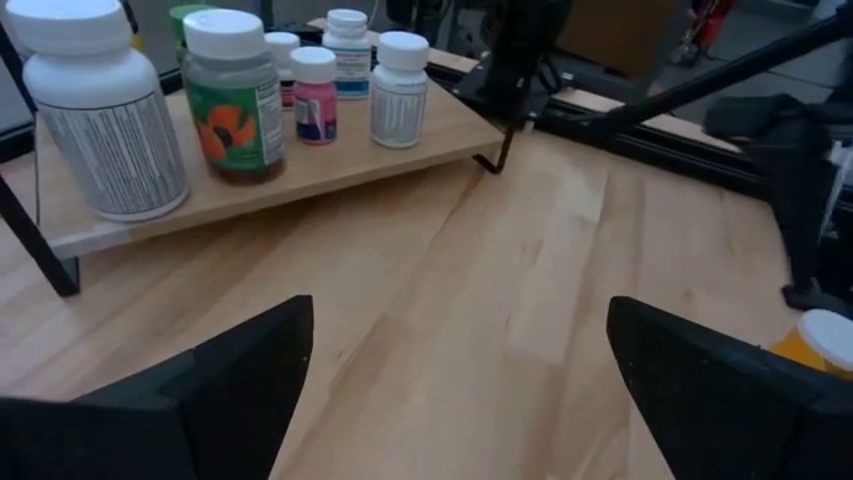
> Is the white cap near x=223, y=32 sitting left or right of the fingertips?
left
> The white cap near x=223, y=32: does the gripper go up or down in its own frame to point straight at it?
In the tool frame, pointing straight at the white cap near x=223, y=32 requires the gripper to move up.
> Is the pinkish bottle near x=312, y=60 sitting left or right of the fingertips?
left
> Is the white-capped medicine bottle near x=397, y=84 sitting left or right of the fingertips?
left
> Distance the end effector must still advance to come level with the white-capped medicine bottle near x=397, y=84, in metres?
Roughly 0.303 metres.
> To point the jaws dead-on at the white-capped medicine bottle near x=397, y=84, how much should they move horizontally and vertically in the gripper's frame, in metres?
It's 0.039 metres left and 0.057 metres up.
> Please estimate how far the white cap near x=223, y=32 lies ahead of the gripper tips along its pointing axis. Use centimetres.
Still 20.0 centimetres.
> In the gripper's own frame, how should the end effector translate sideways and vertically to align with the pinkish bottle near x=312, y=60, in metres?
Move the gripper 0.107 metres left and 0.076 metres up.
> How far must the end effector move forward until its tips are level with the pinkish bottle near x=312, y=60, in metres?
0.286 metres or so.
